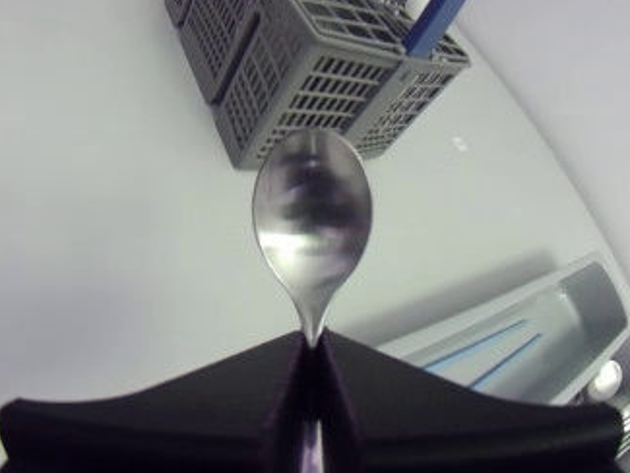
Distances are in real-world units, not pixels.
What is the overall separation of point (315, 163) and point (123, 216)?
180 mm

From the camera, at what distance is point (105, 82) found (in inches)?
10.92

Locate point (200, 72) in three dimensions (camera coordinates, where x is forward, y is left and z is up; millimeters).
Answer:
(309, 86, 123)

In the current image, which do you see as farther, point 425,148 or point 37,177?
point 425,148

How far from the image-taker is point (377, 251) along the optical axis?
0.318m

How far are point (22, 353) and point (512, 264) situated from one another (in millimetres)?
402

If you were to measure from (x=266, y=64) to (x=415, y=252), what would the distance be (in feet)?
0.601

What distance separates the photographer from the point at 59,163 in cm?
23.1

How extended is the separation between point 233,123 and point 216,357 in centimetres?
15.3

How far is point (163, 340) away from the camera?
0.700ft

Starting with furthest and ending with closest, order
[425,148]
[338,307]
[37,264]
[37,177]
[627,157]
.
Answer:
[627,157] > [425,148] > [338,307] > [37,177] > [37,264]

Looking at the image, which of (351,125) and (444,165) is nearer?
(351,125)

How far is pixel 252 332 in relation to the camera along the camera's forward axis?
24.0 cm

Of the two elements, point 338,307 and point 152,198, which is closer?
point 152,198

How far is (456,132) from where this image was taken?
478 mm

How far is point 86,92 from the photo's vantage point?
265mm

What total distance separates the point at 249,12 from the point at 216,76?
0.206 feet

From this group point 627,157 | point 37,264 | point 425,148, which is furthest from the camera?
point 627,157

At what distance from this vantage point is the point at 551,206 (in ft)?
1.682

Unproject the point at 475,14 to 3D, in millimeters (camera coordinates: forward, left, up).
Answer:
(687, -291, 400)

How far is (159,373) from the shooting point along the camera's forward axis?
0.669 feet

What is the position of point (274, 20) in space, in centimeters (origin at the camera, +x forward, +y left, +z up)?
(22.8, 2.3, 12.2)

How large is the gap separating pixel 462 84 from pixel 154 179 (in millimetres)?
467
